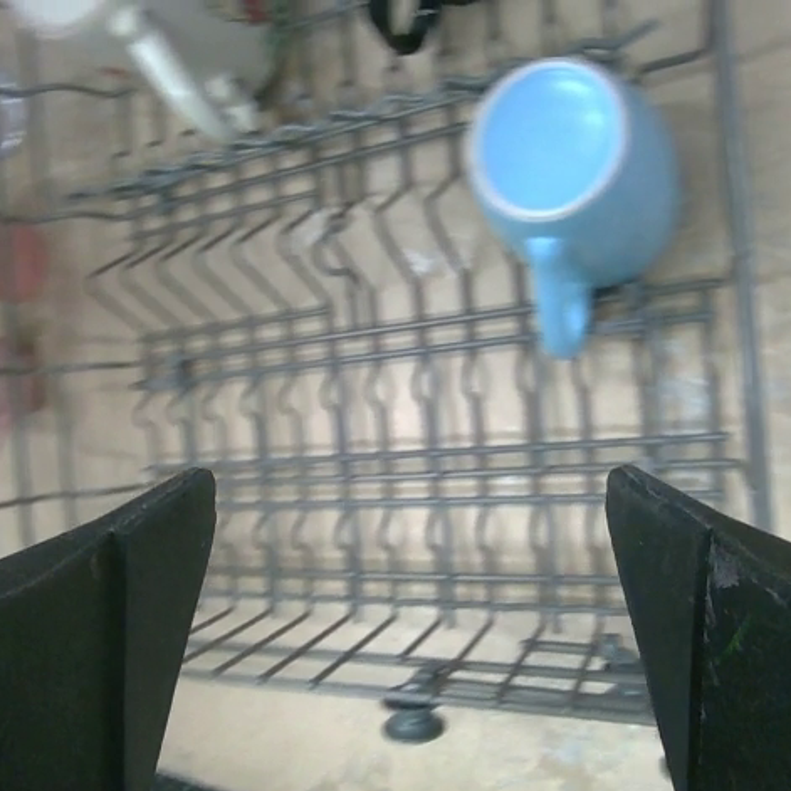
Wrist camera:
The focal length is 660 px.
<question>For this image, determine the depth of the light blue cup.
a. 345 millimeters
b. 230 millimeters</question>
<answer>b</answer>
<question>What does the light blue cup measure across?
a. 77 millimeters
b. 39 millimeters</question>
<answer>a</answer>
